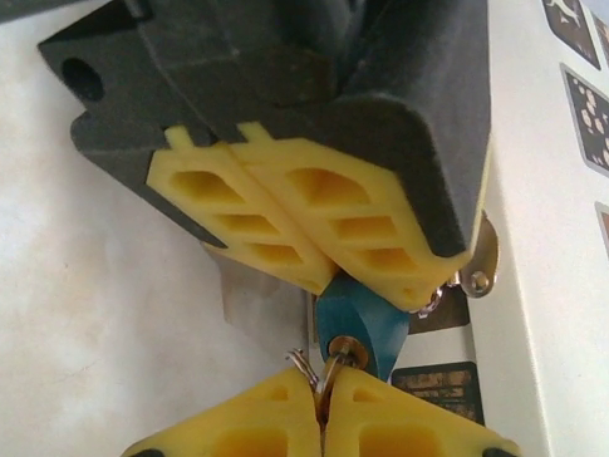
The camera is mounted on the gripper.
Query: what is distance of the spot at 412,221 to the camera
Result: 2.7 inches
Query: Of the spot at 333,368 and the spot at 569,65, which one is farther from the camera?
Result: the spot at 569,65
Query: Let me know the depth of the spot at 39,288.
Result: 5.1 inches
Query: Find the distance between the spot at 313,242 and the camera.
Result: 3.4 inches
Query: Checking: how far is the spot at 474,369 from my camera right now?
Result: 4.3 inches
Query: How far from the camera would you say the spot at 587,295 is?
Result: 5.0 inches
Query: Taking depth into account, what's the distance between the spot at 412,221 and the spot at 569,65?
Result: 5.4 inches
